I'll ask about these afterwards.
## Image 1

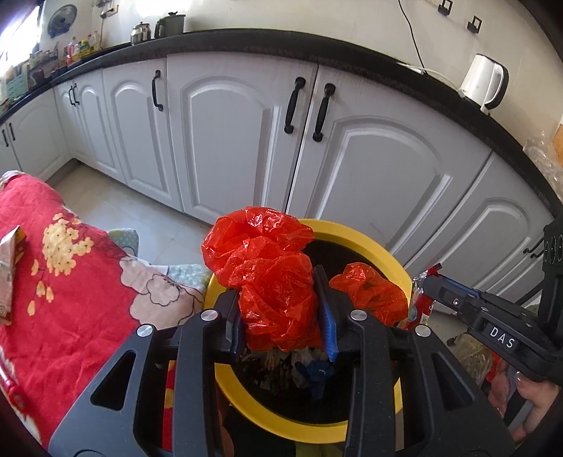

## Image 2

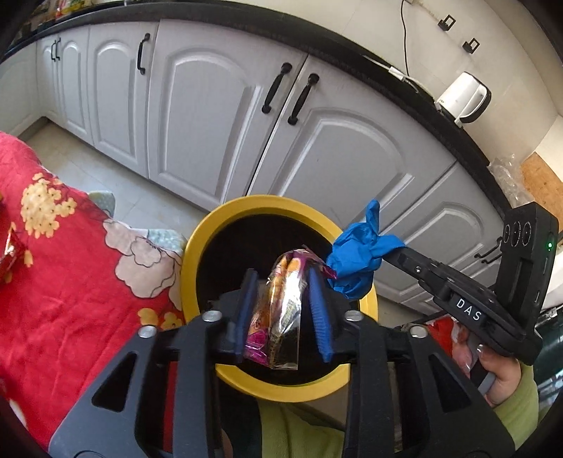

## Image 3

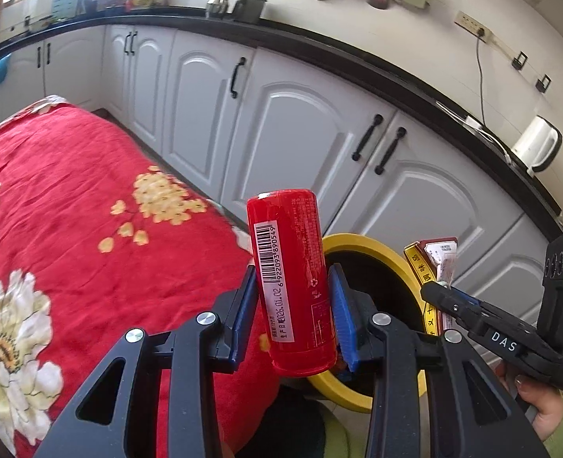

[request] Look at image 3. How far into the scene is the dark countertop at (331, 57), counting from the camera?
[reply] I'd say 41.8 centimetres.
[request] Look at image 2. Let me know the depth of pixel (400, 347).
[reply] Its depth is about 6.0 centimetres.
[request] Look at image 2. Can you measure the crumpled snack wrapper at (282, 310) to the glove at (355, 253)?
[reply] It comes to 8.8 centimetres.
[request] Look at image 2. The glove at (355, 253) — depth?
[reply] 16.6 centimetres.
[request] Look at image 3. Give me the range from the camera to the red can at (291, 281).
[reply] Its depth is about 10.3 centimetres.
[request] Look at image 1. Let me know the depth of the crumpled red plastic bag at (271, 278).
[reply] That's 8.7 centimetres.
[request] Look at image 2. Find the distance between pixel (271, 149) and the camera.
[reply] It's 50.3 centimetres away.
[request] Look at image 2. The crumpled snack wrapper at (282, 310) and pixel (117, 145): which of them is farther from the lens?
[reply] That would be pixel (117, 145).
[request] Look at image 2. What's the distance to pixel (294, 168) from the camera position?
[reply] I'd say 52.4 centimetres.
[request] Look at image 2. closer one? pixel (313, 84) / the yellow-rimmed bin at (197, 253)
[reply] That would be the yellow-rimmed bin at (197, 253).
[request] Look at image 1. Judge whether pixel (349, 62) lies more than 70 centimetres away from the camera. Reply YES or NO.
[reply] NO
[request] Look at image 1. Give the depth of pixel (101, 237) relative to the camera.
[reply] It's roughly 16.7 centimetres from the lens.
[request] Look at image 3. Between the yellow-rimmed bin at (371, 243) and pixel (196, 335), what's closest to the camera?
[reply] It's pixel (196, 335).
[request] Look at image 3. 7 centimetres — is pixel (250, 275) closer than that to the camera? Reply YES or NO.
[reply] NO
